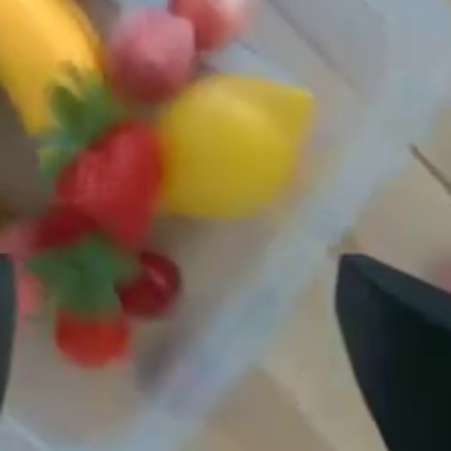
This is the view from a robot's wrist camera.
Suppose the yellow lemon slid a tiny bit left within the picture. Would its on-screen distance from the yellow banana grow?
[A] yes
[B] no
[B]
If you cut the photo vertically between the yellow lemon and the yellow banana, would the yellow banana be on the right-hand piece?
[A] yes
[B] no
[B]
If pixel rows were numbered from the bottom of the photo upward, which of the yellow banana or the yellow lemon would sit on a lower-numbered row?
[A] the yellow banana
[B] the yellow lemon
[B]
